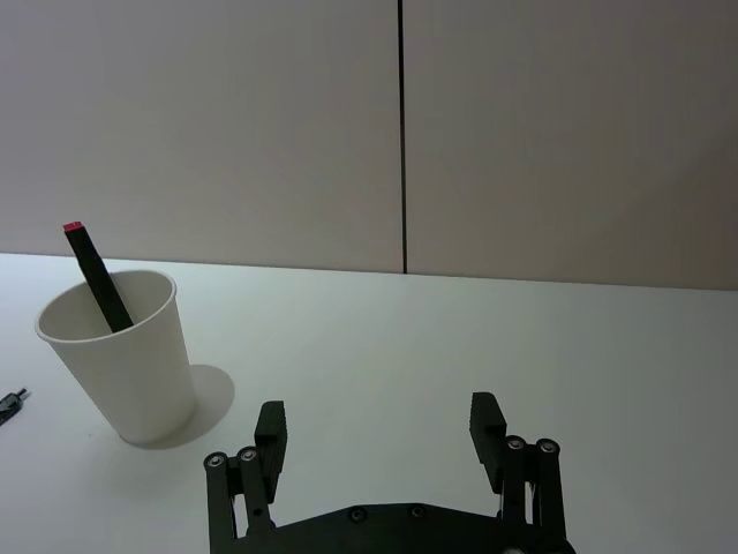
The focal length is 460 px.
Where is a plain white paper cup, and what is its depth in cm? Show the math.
Pixel: (132, 369)
Endpoints: (84, 389), (178, 313)
Size in the image = √((178 − 84)² + (389 − 313)²) = 121 px
Actual size ≈ 7.9 cm
Distance = focal length × actual size ÷ size in the image = 460 × 7.9 ÷ 121 = 30.0 cm
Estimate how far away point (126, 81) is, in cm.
47.2
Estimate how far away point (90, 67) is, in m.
0.47
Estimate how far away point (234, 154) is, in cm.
49.7
